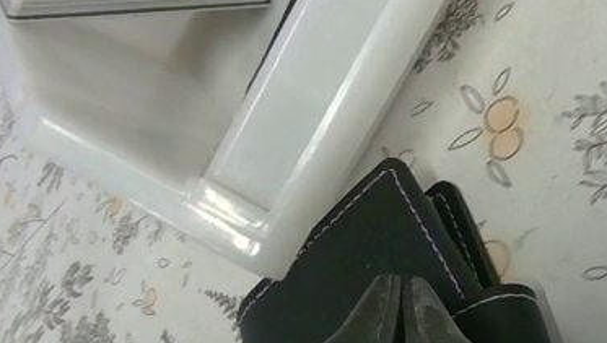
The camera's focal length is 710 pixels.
<question>If I'm looking through this camera, how far away is the surface at (324, 117) in centimetres?</question>
<answer>16.2 centimeters</answer>
<question>Find the distance between the surface at (410, 158) and the camera. In centimetres, please.</question>
<answer>18.4 centimeters</answer>
<question>Looking at this photo, what's the depth of the surface at (212, 330) in centimetres?</question>
<answer>23.4 centimeters</answer>
<question>Is the surface at (544, 138) further away from the camera than the surface at (74, 233)?</question>
<answer>no</answer>
<question>The surface at (324, 117) from the surface at (212, 330), distance in centimetres?</question>
<answer>10.2 centimeters</answer>
